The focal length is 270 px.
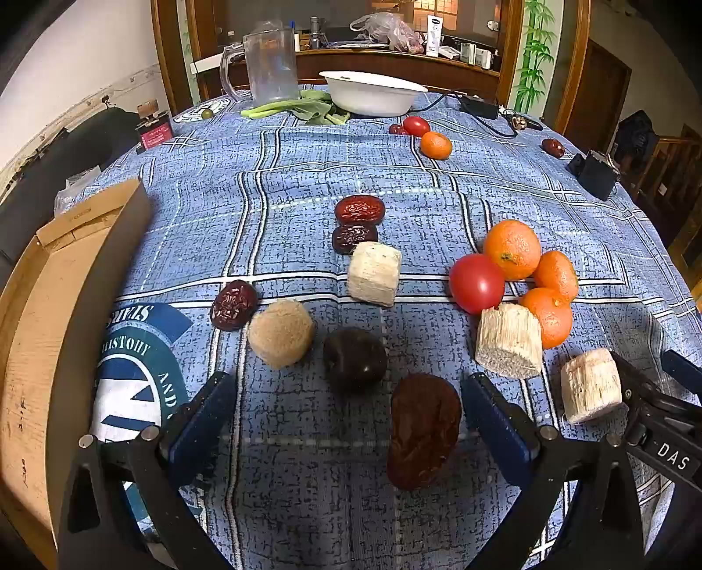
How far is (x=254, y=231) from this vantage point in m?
0.17

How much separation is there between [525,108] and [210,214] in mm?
1169

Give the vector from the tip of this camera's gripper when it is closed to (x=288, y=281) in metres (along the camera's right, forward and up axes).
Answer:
(-0.033, 0.014, 0.042)

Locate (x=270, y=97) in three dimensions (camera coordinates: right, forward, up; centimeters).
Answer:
(-12.5, 32.7, 31.0)

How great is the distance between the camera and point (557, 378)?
0.353 feet

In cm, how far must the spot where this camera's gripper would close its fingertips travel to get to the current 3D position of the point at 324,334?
2.1

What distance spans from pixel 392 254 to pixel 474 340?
59mm

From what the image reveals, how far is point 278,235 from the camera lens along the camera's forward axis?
0.553 ft

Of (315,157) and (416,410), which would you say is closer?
(416,410)

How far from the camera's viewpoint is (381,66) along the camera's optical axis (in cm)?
62.9

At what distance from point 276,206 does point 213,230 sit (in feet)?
0.16

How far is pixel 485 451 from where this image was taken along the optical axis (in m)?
0.09

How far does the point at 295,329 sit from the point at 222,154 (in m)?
0.24

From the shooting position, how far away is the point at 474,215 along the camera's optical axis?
169 mm

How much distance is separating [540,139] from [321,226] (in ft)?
1.56

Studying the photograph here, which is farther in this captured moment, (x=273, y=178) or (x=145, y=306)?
(x=273, y=178)

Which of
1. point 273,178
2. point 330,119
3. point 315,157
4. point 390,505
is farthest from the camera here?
point 330,119

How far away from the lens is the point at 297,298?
5.42 inches

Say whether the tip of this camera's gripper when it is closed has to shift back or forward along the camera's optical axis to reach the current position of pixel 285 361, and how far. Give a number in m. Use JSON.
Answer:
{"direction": "back", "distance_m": 0.023}

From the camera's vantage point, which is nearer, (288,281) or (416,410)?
(416,410)

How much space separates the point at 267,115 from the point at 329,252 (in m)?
0.32

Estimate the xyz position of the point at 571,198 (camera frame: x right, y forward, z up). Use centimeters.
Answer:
(25.5, 21.7, 11.1)

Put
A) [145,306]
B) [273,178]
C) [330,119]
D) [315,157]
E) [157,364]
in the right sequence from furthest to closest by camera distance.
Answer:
1. [330,119]
2. [315,157]
3. [273,178]
4. [145,306]
5. [157,364]

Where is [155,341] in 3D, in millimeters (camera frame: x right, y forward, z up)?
(-108, 120, -26)

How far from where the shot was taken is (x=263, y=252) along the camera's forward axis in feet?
0.52

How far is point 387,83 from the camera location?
1.062 ft

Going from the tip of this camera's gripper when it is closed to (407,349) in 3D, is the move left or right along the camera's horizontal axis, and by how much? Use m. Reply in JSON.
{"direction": "right", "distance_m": 0.027}
